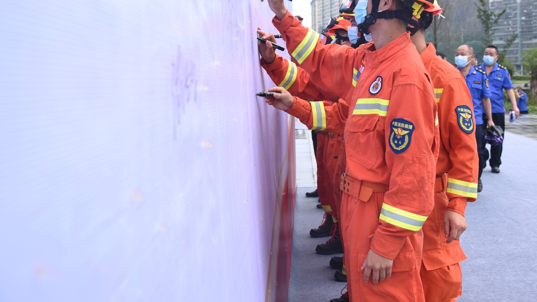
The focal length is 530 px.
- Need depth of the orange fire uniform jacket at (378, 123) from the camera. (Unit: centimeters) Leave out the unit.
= 199.0
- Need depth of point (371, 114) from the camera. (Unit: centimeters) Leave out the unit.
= 200.8
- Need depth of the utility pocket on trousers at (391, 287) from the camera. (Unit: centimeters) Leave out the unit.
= 193.1
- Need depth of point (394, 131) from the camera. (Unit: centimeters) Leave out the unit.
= 191.4
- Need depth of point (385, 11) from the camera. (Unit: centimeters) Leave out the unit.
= 217.5
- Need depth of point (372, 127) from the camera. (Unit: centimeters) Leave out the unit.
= 199.5
